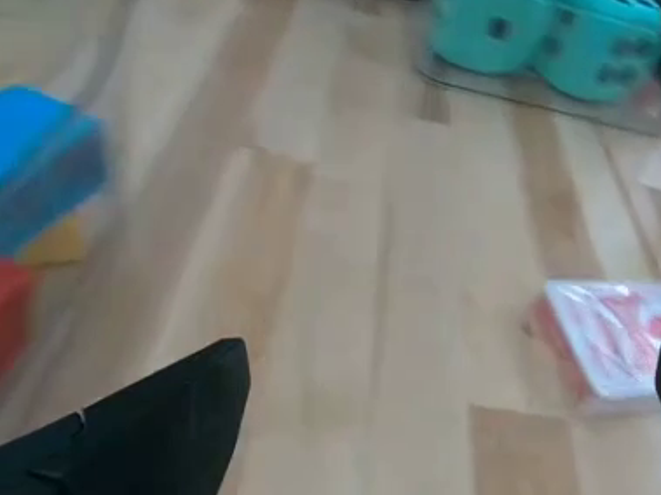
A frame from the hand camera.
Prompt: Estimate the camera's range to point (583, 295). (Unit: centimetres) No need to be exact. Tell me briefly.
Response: Depth: 27 centimeters.

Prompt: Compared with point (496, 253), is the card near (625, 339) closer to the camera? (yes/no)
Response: Yes.

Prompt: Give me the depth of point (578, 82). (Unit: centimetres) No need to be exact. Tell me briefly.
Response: Looks like 45 centimeters.

